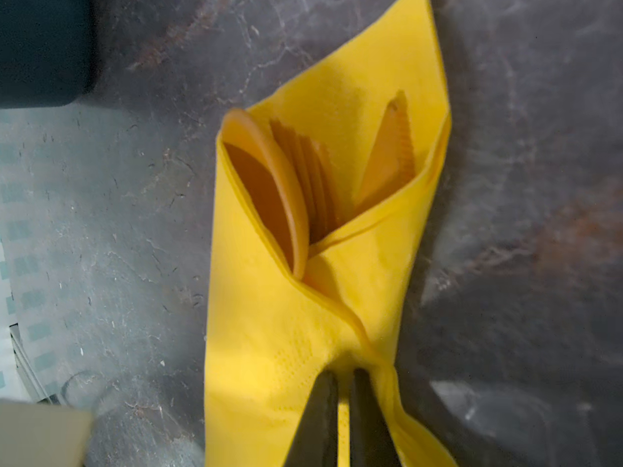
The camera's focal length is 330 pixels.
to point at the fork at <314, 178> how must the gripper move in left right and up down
left by 0.007 meters and up by 0.053 meters

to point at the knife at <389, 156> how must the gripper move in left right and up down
right by 0.012 meters and up by 0.062 meters

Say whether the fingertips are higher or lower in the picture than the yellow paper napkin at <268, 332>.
lower

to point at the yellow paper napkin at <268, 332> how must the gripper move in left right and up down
left by 0.021 meters and up by 0.012 meters

